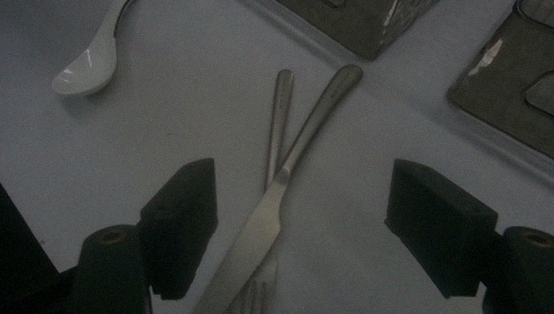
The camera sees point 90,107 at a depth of 8.8 inches.
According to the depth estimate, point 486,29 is 9.4 inches from the camera.
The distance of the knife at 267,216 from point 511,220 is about 6.1 inches.
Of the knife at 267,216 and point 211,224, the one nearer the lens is point 211,224.
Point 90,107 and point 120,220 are 3.9 inches apart.
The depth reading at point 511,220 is 7.0 inches.
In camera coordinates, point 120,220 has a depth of 7.4 inches.
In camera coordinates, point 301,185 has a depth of 7.6 inches.
